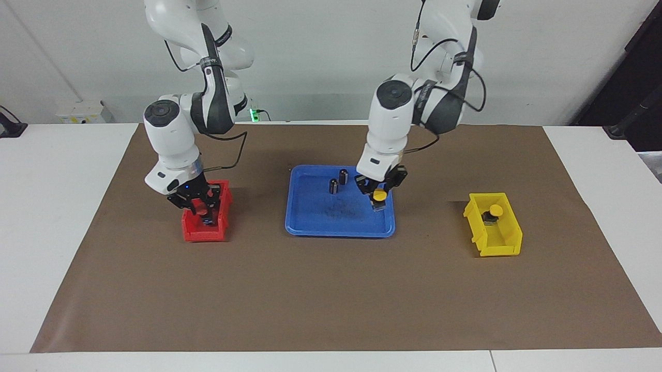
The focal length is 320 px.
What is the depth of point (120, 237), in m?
0.949
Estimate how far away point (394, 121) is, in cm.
60.9
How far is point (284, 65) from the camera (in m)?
1.730
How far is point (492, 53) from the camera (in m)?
1.723
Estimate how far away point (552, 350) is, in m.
0.794
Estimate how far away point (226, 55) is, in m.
1.075
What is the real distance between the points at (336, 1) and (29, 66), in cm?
163.3
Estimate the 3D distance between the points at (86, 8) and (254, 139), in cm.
106.1
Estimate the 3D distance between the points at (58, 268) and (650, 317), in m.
1.627
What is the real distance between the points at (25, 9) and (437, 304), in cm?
210.2
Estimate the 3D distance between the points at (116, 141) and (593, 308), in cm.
161.4
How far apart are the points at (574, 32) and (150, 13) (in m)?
1.935
